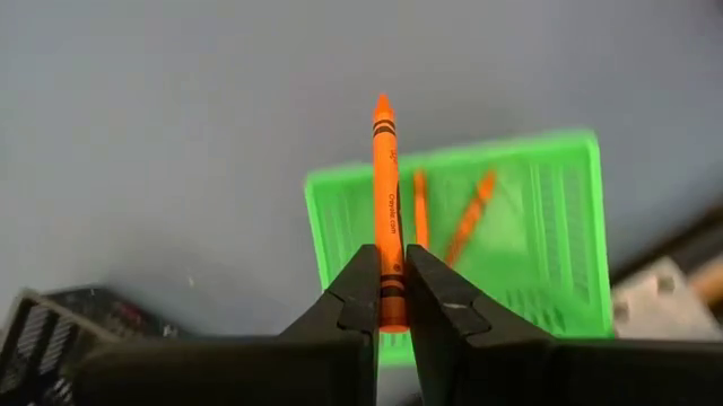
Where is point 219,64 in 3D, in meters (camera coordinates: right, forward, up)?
(-0.096, 0.251, 0.095)

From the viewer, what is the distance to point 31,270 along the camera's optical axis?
0.30 metres

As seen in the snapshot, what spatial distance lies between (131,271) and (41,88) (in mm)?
150

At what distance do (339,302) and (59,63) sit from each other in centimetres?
31.3

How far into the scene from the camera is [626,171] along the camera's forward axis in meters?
0.23

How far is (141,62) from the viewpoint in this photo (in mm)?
257

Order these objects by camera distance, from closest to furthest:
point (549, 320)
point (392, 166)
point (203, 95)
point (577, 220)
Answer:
point (392, 166)
point (577, 220)
point (549, 320)
point (203, 95)

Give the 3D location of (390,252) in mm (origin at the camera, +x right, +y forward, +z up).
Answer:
(8, 98, -13)

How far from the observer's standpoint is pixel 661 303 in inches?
8.98

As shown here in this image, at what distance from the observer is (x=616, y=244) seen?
0.24 meters

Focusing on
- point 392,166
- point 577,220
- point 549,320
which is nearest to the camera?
point 392,166

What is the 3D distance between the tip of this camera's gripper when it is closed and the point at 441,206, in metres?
0.15

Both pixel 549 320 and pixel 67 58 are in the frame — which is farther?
pixel 67 58

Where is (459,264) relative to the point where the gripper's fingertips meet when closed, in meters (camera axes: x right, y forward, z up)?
(0.059, 0.147, -0.024)

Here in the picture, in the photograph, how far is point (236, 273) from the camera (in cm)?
28.0

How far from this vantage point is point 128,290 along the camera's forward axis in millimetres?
294

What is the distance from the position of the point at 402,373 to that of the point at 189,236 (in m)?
0.19

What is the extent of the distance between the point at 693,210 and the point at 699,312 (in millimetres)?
64

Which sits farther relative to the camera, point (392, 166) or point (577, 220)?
point (577, 220)

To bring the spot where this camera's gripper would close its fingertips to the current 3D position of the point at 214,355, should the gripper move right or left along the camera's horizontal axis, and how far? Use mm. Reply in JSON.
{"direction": "left", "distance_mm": 24}

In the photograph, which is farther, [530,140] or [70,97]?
[70,97]

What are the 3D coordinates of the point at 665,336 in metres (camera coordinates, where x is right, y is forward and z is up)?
(0.194, 0.230, -0.085)

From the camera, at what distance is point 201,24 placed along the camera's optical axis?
247 millimetres

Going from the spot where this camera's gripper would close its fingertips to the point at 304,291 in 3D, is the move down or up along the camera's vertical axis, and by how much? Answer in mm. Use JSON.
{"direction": "down", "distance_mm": 48}

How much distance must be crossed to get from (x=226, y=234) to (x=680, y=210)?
0.31 meters

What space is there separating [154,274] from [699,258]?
37.9 cm

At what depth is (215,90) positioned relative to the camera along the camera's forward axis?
25.5 cm
